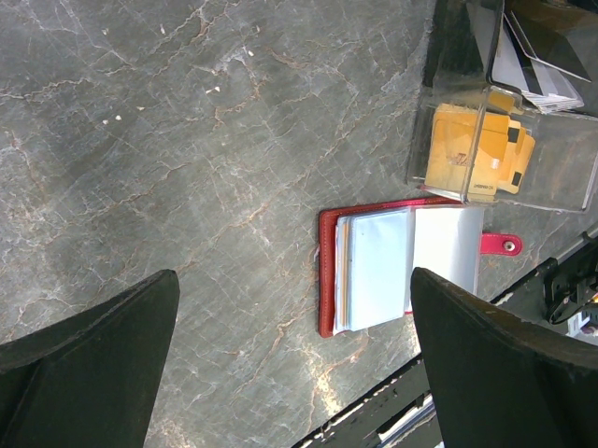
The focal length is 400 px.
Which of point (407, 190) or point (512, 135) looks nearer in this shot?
point (407, 190)

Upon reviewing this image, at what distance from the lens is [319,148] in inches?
11.40

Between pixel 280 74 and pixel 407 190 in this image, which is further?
pixel 407 190

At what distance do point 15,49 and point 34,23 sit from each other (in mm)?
16

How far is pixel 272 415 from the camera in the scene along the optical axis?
1.061ft

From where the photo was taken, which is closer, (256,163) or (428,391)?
(256,163)

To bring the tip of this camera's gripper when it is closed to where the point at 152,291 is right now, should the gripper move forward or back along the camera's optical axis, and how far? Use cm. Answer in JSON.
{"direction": "back", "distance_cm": 2.8}

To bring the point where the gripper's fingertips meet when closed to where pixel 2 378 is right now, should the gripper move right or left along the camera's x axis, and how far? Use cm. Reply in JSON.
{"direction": "left", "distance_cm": 4.2}

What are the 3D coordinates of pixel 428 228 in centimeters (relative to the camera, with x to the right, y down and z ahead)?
(10.9, 0.4, 34.1)

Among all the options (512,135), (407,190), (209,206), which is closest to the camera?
(209,206)

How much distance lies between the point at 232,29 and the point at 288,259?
15.8cm

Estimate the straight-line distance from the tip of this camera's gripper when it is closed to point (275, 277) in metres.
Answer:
0.15

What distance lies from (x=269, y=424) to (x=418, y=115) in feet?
0.90

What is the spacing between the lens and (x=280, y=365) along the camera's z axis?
316 millimetres

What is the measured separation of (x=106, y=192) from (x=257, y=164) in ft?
0.31

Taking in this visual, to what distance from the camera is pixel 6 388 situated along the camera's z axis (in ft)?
0.20

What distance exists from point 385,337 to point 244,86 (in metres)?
0.24

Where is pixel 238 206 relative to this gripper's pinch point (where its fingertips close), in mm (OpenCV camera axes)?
(-38, -31, 122)

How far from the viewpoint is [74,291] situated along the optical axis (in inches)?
9.30

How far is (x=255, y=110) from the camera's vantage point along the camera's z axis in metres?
0.26

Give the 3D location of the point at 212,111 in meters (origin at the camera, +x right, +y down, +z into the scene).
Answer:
(-0.054, -0.070, 0.250)

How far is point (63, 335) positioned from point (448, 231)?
31.4cm

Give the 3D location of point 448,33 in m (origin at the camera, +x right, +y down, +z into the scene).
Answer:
(0.115, -0.147, 0.310)

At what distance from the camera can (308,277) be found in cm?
31.0

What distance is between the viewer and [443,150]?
11.67 inches

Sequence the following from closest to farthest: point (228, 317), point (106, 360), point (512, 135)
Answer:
point (106, 360), point (228, 317), point (512, 135)

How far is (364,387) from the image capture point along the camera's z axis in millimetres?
364
